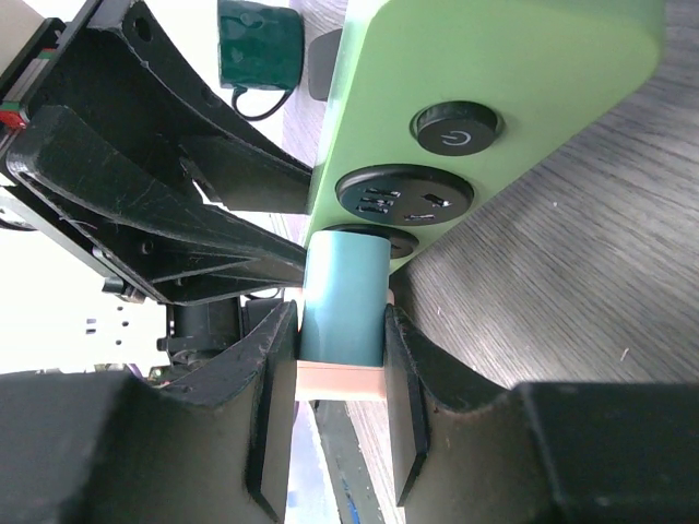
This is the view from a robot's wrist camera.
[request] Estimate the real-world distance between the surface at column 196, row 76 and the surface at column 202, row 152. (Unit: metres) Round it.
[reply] I'd say 0.03 metres.
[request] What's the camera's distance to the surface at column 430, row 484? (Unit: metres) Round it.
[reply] The camera is 0.07 metres from the surface at column 430, row 484.
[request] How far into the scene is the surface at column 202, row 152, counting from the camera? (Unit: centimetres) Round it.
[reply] 18 centimetres or so.
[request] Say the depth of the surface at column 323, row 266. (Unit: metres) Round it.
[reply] 0.13 metres or so.
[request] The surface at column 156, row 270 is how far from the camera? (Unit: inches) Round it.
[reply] Maybe 7 inches.
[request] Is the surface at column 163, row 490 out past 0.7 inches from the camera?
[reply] yes
